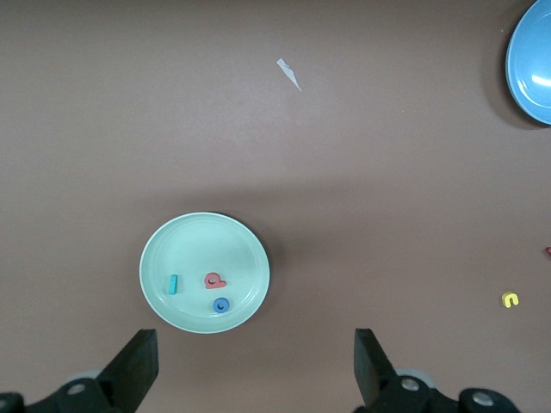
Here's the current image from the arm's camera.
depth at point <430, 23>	489 mm.
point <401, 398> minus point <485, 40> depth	-400 mm.
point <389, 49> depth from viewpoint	492 mm.
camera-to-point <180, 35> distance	471 mm.
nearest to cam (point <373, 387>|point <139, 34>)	Point <373, 387>.
